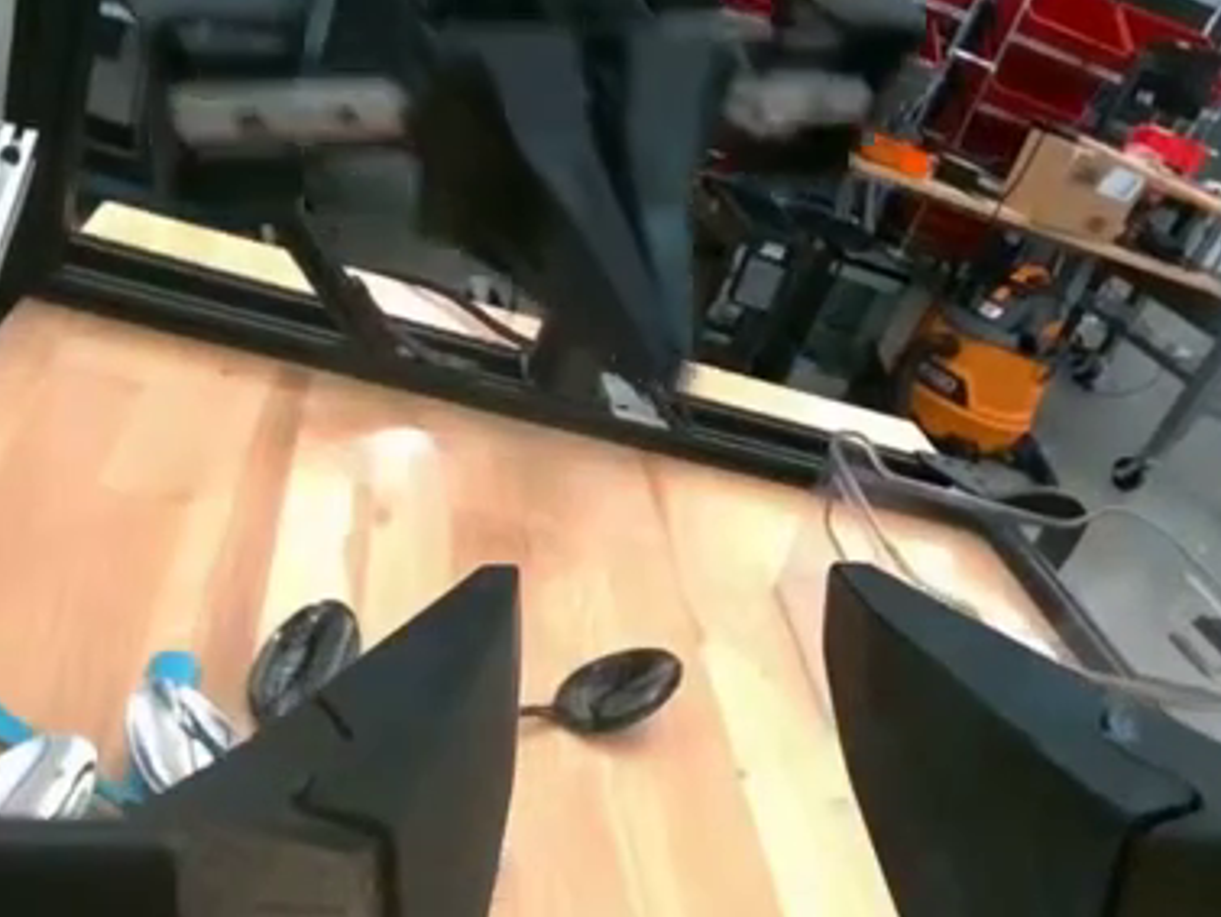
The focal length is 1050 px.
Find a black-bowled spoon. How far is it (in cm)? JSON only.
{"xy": [616, 691], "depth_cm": 49.5}
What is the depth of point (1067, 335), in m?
3.30
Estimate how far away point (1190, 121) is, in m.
4.03
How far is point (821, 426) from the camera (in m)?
0.87
